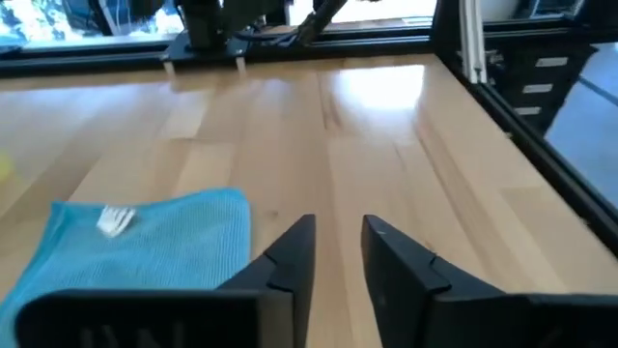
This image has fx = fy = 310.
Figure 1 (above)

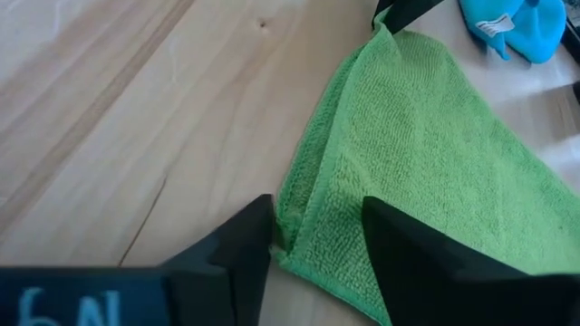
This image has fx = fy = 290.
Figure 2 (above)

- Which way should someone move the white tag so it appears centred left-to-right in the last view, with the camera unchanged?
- left
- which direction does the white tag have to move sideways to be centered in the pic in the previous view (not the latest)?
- right
